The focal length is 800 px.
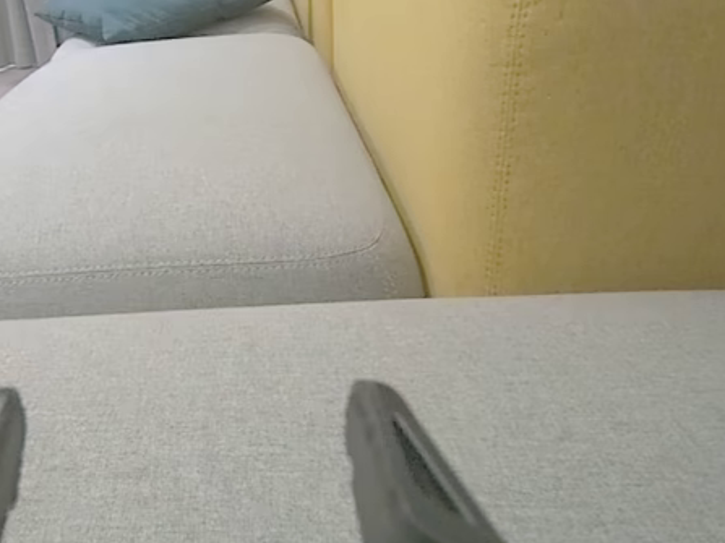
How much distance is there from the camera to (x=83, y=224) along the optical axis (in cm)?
67.3

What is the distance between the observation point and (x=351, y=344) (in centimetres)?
42.9

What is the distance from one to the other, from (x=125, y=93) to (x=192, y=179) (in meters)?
0.417

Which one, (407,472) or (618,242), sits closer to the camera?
(407,472)

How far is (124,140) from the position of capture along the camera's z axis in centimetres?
84.8

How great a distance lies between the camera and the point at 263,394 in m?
0.371

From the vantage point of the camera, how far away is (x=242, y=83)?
113.1 cm

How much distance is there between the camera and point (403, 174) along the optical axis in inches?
31.96

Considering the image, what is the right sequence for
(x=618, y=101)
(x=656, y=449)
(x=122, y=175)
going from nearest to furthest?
(x=656, y=449), (x=618, y=101), (x=122, y=175)

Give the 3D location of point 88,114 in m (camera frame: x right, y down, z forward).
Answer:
(-0.342, -0.202, 0.980)

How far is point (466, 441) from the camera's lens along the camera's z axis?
346mm

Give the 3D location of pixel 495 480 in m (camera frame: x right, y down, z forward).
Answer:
(0.050, 0.081, 0.322)

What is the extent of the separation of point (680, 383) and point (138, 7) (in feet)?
4.873

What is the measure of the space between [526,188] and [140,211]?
31.4cm

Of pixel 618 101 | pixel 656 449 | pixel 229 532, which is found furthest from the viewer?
pixel 618 101

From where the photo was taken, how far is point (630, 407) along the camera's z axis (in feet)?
1.237

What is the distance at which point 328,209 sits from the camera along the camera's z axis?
0.720 metres

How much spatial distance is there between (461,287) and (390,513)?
0.582 m

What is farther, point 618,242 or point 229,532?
point 618,242

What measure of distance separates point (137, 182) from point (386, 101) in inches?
12.28

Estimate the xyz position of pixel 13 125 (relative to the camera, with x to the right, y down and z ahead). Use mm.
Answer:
(-436, -189, 961)

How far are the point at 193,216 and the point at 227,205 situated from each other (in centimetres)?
3.4

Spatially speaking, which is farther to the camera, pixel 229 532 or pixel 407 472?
pixel 229 532
